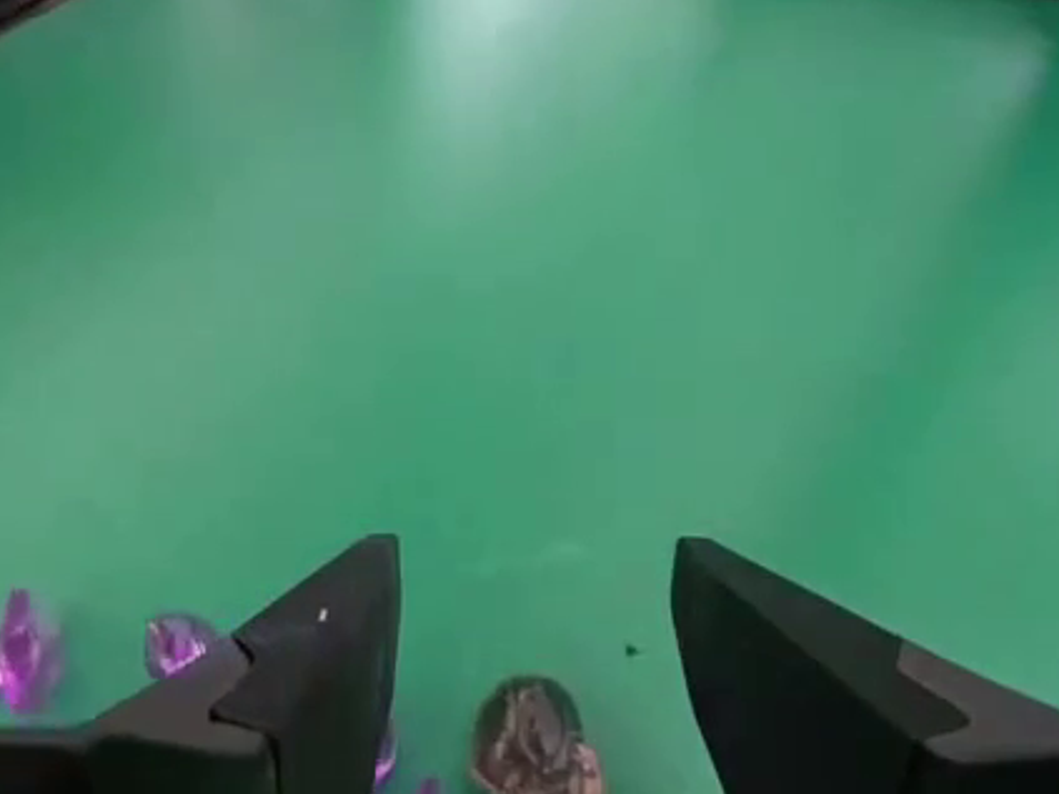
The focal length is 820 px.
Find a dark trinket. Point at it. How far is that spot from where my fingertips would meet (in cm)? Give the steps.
Where the fingertips would meet: at (541, 570), depth ≈ 10.9 cm
Dark trinket: at (532, 750), depth ≈ 14.0 cm
Forward = object depth − fingertip depth = 14.0 − 10.9 = 3.1 cm
Right of the fingertips ≈ 0.1 cm
Down from the fingertips ≈ 3.6 cm
Straight-line distance = √(forward² + right² + down²) = √(3.1² + 0.1² + 3.6²) = 4.8 cm
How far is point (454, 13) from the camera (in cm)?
29.8
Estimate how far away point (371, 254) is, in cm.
22.6
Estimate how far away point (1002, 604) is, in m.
0.161
